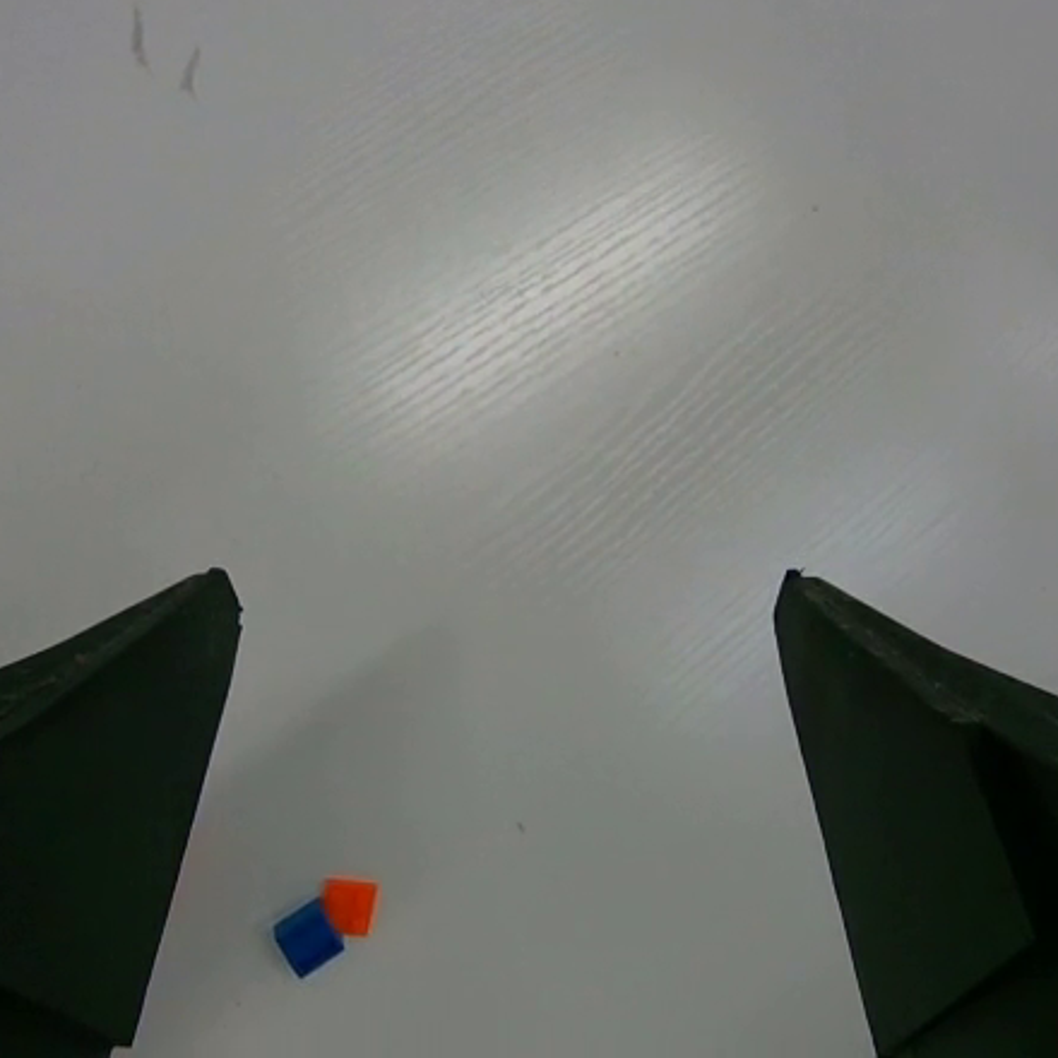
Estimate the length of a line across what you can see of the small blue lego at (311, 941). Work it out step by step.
Physical span ≈ 1.9 cm
Edges: (292, 912), (325, 962)
Span in the image = √((325 − 292)² + (962 − 912)²) = 60 px
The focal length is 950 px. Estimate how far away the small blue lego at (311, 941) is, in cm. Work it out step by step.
Depth = focal length × physical span / span in the image = 950 × 1.9 / 60 = 30.1 cm
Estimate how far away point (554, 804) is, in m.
0.31
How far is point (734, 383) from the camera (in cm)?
33.5
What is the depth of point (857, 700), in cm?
11.4
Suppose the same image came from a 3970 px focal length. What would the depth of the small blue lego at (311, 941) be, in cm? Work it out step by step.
Depth = focal length × physical span / span in the image = 3970 × 1.9 / 60 = 125.7 cm
